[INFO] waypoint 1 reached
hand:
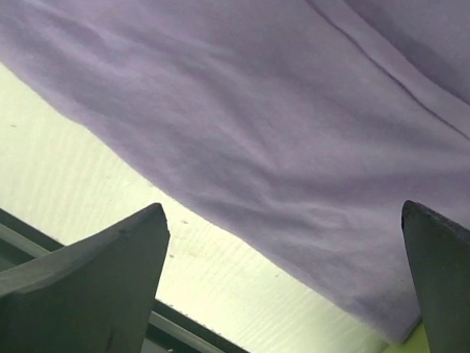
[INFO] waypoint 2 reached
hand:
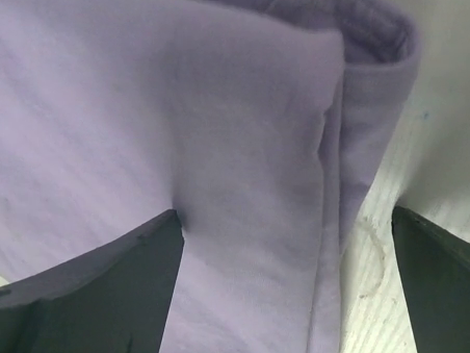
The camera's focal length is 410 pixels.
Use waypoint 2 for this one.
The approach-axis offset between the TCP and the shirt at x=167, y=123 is 2 centimetres.
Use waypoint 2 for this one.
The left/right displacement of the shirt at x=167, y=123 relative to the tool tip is 4 centimetres to the left.
